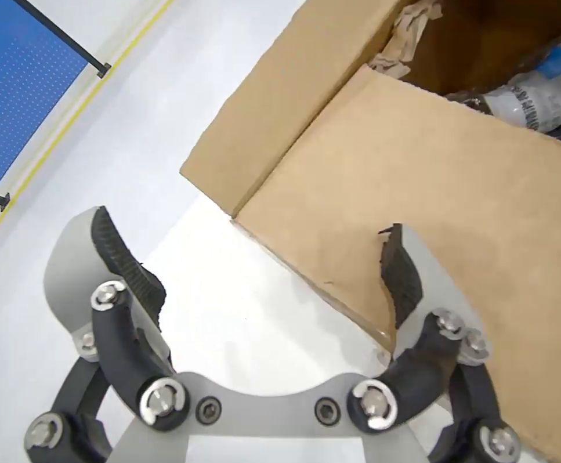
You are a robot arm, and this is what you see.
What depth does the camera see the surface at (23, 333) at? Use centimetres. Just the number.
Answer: 147
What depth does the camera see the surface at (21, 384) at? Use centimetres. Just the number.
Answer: 135
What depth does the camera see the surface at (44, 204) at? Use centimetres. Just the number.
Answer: 182
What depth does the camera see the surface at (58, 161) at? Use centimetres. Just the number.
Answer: 196
